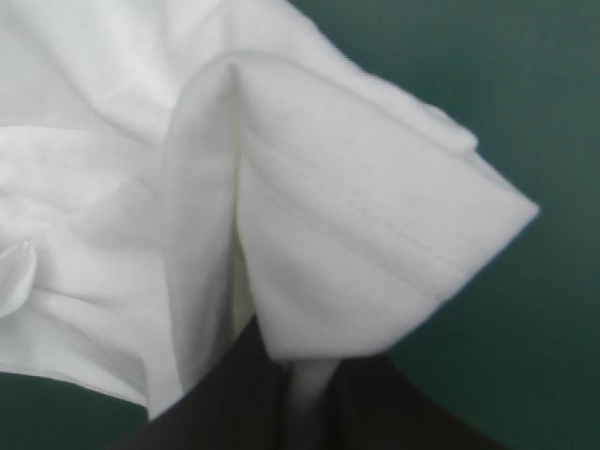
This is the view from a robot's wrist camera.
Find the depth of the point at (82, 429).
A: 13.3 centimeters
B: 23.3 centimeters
B

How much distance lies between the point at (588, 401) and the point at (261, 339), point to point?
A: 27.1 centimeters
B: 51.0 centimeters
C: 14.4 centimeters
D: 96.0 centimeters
C

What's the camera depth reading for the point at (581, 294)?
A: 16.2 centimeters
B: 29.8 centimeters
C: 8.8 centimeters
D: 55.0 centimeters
A

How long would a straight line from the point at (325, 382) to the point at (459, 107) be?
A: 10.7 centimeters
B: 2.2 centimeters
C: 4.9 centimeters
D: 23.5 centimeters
A

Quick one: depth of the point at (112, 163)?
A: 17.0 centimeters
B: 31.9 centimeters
A

